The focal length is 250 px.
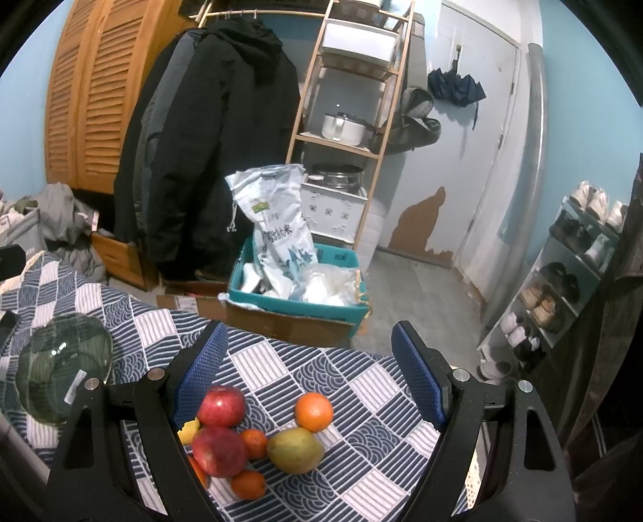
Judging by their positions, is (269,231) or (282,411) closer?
(282,411)

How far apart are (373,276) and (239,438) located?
132.2 centimetres

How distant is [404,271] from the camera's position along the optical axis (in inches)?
62.81

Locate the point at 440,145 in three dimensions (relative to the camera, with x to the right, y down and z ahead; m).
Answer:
(0.843, -0.741, 1.336)

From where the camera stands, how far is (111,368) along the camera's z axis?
276mm

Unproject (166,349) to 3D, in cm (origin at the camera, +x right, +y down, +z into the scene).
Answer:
(-24.5, 15.2, 35.0)

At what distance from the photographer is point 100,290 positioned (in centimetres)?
40.0

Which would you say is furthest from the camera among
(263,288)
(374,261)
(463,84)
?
(374,261)

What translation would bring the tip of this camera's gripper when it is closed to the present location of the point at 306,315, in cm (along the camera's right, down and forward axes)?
(-1.2, 10.2, 47.4)

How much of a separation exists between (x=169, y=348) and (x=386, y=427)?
394mm

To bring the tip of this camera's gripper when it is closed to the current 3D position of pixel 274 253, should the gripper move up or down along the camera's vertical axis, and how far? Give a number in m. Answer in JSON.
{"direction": "up", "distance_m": 0.052}

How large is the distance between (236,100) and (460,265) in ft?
6.029

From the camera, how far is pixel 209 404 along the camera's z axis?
0.267 m

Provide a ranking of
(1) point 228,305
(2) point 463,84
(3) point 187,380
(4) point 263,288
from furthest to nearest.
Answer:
(2) point 463,84 → (4) point 263,288 → (1) point 228,305 → (3) point 187,380

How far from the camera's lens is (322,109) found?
90.6 cm

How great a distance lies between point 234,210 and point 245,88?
14.00 inches

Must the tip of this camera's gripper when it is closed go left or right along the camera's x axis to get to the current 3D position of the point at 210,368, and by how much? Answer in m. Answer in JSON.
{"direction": "left", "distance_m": 0.043}

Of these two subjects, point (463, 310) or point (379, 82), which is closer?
point (379, 82)

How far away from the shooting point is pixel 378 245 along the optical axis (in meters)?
1.754

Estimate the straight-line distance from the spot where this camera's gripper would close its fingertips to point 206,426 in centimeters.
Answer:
25.6

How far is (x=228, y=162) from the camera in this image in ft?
1.954

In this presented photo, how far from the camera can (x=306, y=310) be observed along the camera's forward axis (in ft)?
1.950

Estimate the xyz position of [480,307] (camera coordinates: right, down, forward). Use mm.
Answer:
(1153, 325, 1380)

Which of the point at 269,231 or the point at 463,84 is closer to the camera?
the point at 269,231

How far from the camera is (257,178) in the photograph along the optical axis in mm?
579

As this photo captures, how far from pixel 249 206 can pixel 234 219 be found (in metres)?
0.057

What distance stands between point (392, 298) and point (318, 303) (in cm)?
82.4
